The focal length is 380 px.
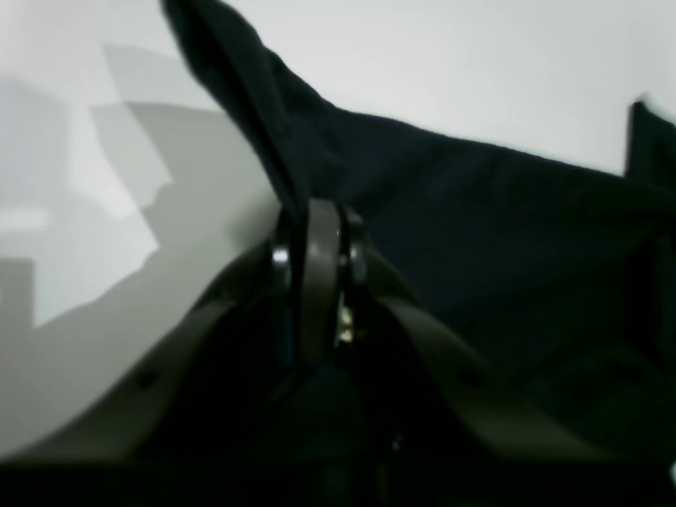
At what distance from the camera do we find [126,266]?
0.499ft

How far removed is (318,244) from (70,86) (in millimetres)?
133

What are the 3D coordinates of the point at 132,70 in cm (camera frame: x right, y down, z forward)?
(-8.9, -8.0, 16.0)

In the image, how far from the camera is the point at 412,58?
9.39 inches

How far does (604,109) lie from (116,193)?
0.38 metres

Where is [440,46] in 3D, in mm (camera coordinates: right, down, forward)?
(65, -132, 251)

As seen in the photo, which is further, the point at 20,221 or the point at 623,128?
the point at 623,128

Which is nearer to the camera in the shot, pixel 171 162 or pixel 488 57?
pixel 171 162

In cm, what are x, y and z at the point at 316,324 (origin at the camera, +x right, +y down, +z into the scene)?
(-0.6, 1.8, 9.8)

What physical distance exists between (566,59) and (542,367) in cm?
24.3

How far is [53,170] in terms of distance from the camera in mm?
142

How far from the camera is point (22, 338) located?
0.13 meters

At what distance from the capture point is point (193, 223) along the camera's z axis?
167mm

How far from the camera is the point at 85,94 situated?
15.0cm

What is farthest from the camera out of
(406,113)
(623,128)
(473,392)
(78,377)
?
(623,128)

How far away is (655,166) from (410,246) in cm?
28.6

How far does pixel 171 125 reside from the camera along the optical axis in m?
0.17

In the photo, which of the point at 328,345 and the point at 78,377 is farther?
the point at 78,377

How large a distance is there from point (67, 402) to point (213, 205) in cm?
9.9

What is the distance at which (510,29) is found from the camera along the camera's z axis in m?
0.29

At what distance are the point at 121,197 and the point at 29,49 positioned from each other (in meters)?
0.07

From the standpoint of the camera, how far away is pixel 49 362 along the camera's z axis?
5.37 inches

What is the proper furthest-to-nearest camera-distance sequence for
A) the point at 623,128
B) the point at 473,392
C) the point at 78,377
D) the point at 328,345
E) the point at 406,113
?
1. the point at 623,128
2. the point at 406,113
3. the point at 78,377
4. the point at 328,345
5. the point at 473,392
